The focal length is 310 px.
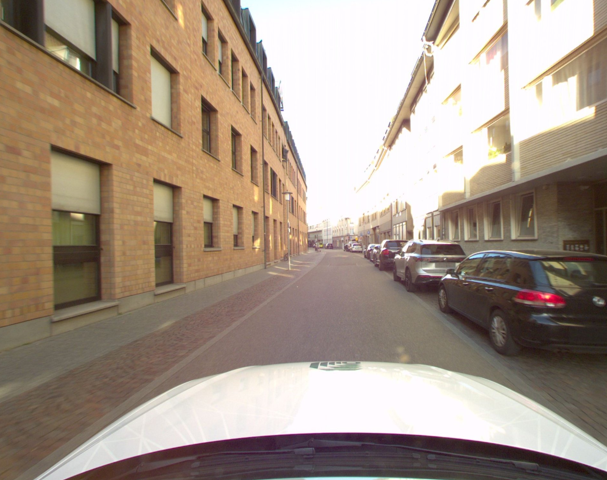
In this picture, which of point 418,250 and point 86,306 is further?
point 418,250

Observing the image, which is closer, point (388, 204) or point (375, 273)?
point (375, 273)

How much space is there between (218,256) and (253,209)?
563 cm

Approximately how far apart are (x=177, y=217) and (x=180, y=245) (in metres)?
0.91

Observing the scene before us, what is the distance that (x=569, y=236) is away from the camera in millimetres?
7676

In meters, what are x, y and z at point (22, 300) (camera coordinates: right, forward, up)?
(-4.66, 5.67, -1.01)

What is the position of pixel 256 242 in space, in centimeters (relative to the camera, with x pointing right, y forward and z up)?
(-278, 1964, -17)

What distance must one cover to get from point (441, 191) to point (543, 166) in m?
8.11

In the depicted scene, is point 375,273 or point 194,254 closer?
point 194,254

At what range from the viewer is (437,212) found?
55.9ft

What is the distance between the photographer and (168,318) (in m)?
7.48

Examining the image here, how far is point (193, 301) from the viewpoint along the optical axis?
9.34 m

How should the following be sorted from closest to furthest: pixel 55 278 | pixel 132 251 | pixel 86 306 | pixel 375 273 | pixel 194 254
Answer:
pixel 55 278, pixel 86 306, pixel 132 251, pixel 194 254, pixel 375 273

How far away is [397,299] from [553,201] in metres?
5.07

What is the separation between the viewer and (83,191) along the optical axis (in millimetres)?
7326

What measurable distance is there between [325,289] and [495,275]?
586cm

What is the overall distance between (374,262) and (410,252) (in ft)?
43.6

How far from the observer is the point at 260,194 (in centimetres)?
2022

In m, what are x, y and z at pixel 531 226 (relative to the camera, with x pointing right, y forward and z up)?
(7.17, 9.12, 0.40)

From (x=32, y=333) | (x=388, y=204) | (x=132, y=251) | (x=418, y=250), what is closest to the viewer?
(x=32, y=333)

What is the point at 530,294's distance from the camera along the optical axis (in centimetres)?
379

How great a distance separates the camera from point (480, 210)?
470 inches

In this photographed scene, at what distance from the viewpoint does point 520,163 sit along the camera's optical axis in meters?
8.36
